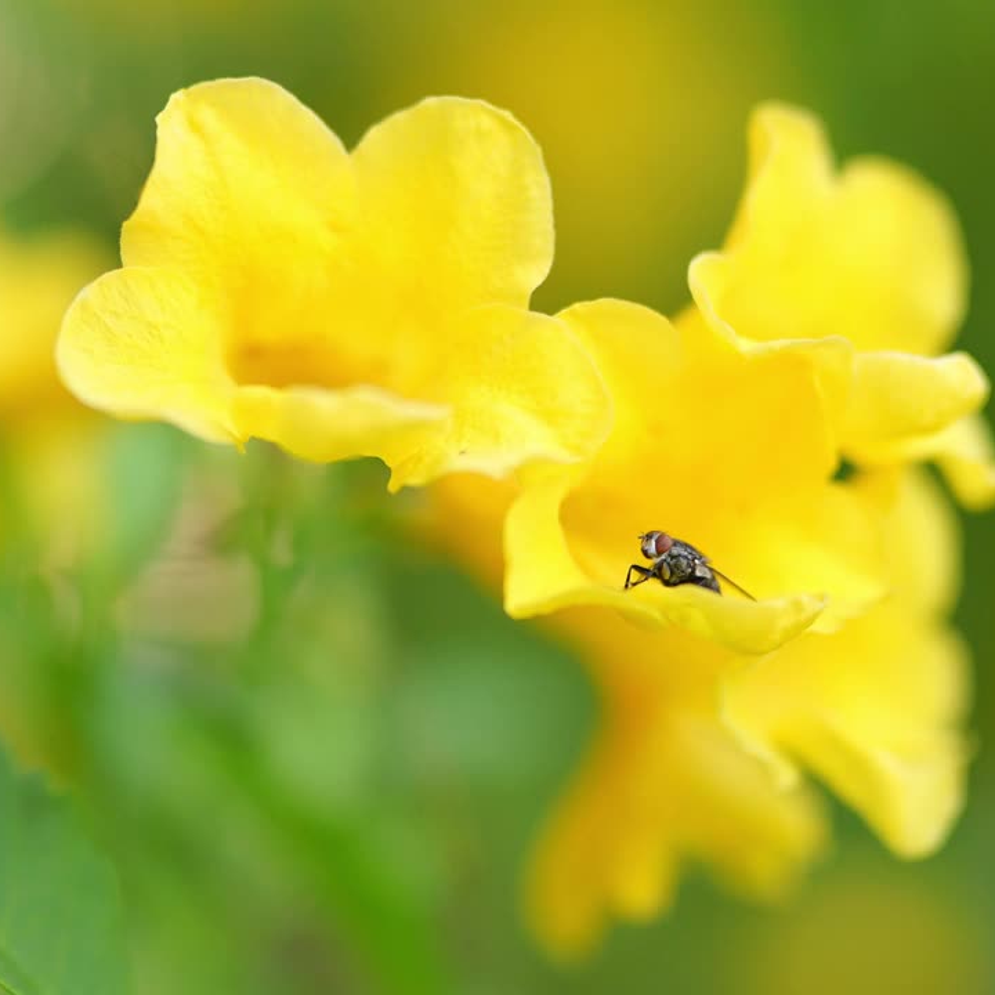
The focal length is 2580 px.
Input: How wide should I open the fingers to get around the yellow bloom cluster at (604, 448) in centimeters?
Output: 7.4 centimetres
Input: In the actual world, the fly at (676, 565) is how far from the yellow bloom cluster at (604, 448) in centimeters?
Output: 1.0 centimetres
